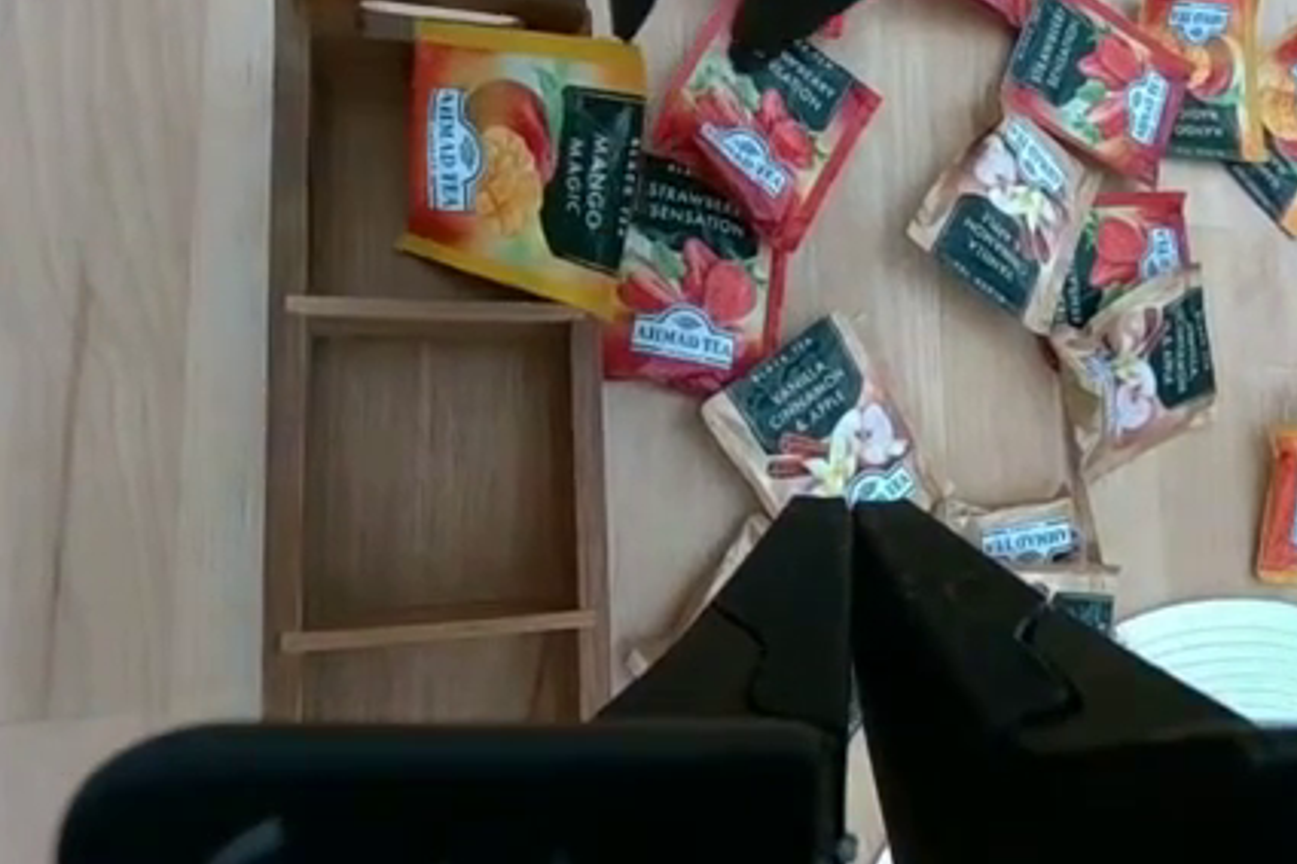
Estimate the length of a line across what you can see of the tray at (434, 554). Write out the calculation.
Physical size ≈ 7.6 cm
Edge pixels: (270, 332), (596, 332)
Size in pixels = 596 − 270 = 326 px
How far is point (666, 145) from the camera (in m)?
0.310
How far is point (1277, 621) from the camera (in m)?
0.386
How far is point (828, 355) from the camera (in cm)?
31.5
